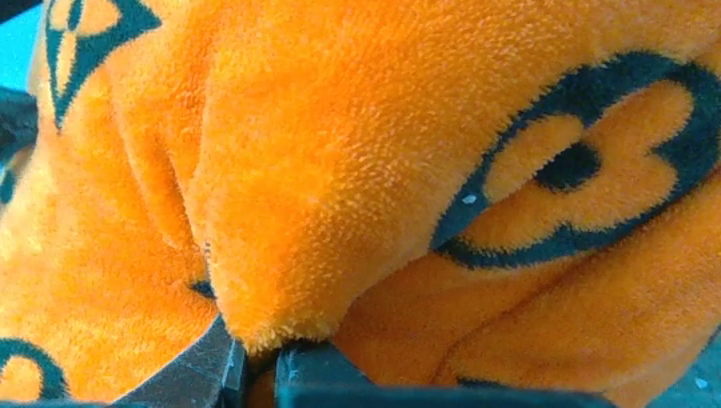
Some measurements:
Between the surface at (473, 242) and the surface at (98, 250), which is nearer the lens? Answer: the surface at (473, 242)
